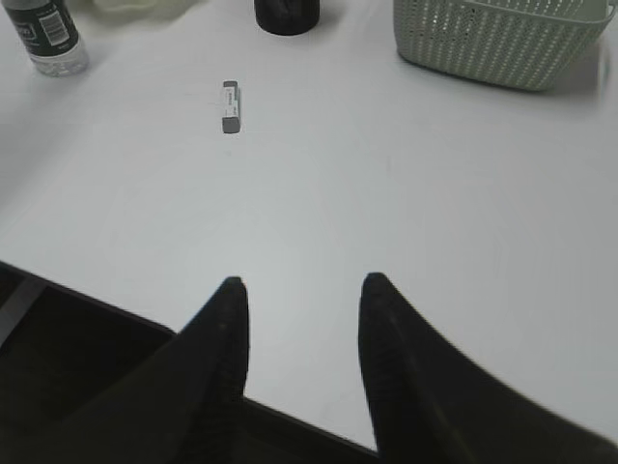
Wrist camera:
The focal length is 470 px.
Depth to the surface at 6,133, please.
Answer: Approximately 45.1 centimetres.
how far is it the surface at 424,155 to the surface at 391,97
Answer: Approximately 8.2 centimetres.
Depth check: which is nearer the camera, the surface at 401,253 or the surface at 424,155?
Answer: The surface at 401,253.
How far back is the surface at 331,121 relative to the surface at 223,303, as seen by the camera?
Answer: Approximately 36.0 centimetres.
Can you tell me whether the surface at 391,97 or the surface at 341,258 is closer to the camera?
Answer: The surface at 341,258.
